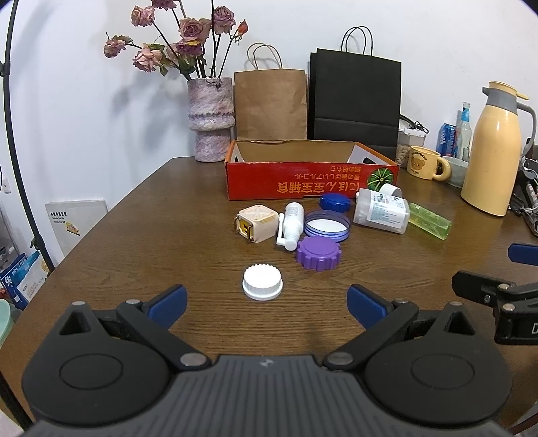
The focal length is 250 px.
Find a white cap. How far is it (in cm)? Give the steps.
Position in the image: (262, 281)
Edges: (242, 282), (282, 282)
Size in pixels = 282 - 242 = 40 px
Physical size: about 4.1 cm
Depth = focal length * physical size / size in pixels = 250 * 4.1 / 40 = 25.6 cm
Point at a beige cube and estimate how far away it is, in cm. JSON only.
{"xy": [257, 222], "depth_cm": 31.8}
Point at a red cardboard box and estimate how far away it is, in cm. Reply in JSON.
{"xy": [312, 183], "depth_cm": 44.4}
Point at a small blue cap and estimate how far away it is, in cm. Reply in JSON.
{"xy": [334, 202], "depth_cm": 41.1}
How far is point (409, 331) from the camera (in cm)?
8.0
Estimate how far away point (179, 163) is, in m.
0.703
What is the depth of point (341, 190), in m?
0.456
